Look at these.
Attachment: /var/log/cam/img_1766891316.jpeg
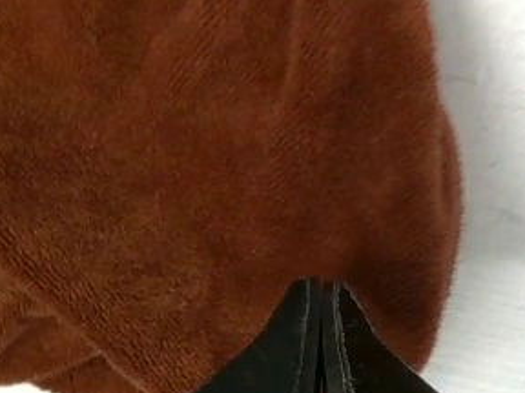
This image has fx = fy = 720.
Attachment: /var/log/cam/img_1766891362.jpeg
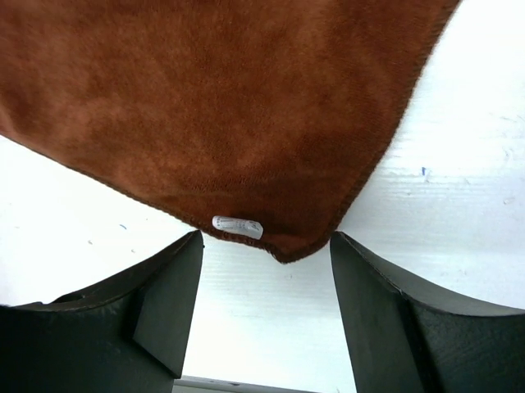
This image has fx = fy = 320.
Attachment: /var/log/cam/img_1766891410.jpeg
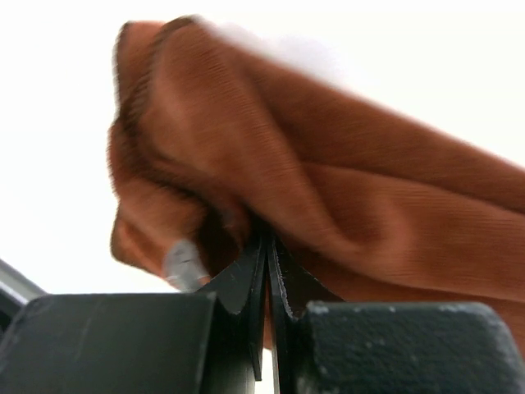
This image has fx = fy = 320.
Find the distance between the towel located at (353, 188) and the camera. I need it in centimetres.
12.1 centimetres.
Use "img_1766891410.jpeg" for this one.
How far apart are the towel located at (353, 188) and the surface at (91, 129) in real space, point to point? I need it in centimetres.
14.6 centimetres.
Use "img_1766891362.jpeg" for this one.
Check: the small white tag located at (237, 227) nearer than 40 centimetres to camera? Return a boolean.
True
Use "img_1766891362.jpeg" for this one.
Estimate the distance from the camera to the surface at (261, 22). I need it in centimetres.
14.4 centimetres.
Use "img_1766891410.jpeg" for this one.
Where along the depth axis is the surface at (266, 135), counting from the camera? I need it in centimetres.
11.6 centimetres.
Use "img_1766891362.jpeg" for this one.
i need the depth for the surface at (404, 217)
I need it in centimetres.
16.9 centimetres.
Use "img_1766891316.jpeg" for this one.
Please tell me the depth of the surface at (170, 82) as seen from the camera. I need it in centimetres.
15.4 centimetres.
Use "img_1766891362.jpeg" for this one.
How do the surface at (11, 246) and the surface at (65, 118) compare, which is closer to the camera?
The surface at (65, 118).
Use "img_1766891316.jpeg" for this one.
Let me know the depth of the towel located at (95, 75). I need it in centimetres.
15.7 centimetres.
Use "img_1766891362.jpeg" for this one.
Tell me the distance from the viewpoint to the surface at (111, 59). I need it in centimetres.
16.2 centimetres.
